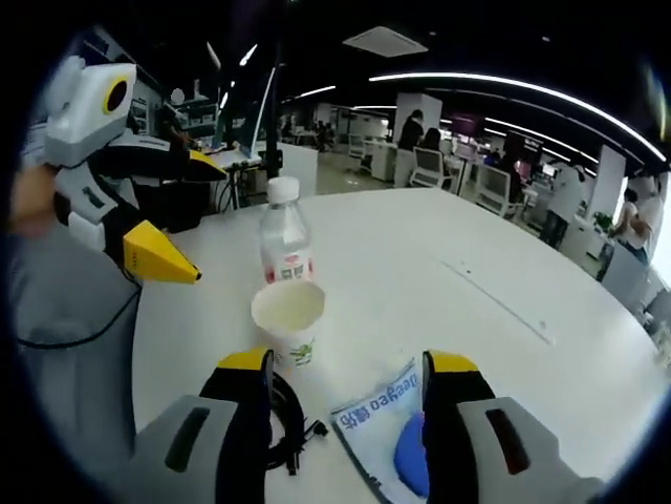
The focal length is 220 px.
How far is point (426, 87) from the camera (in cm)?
418.4
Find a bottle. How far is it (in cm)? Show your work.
Location: (285, 231)
Edges: (261, 230), (308, 228)
Size in the image = √((308 − 261)² + (230 − 228)²) = 47 px
True size ≈ 4.9 cm
Distance = focal length × true size ÷ size in the image = 220 × 4.9 ÷ 47 = 22.9 cm
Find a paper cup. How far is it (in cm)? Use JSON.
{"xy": [287, 309], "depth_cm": 21.2}
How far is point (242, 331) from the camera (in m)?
0.25
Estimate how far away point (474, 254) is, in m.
0.47
